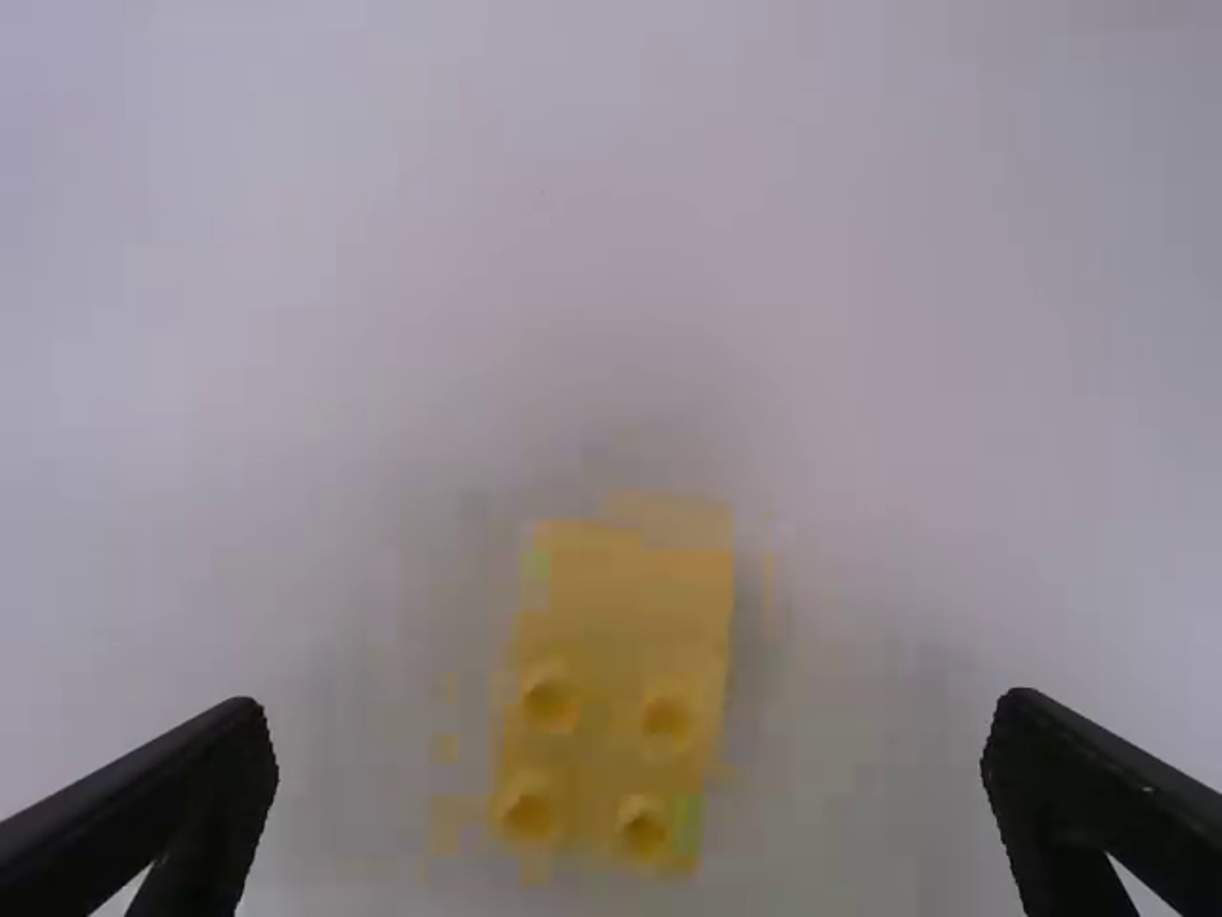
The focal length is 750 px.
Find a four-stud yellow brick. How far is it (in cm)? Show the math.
Position in the image: (621, 709)
Opposite edges: (507, 667), (725, 692)
Apparent span = √((725 − 507)² + (692 − 667)²) = 219 px
True span ≈ 3.2 cm
Depth = focal length × true span / apparent span = 750 × 3.2 / 219 = 11.0 cm
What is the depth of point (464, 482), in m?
0.130
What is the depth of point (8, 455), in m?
0.134
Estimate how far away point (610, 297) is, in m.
0.128
